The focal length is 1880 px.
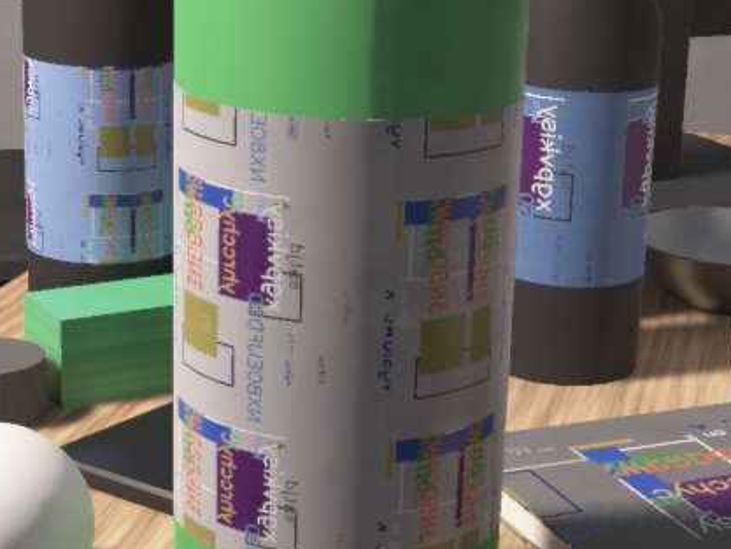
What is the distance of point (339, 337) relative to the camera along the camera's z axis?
0.45m

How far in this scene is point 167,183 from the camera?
726mm

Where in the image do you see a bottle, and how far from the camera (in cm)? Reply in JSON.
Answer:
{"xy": [99, 53], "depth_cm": 69.8}

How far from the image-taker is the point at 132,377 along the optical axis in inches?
27.31

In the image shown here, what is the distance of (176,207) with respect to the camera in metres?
0.47

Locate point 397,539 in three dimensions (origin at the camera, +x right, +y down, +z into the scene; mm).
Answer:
(8, 66, 467)

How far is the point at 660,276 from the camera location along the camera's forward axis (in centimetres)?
80.7

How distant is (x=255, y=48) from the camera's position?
17.15 inches

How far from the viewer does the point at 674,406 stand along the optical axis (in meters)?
0.70

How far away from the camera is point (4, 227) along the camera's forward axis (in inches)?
70.17

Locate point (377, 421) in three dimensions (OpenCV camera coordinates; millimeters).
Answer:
(3, 36, 456)
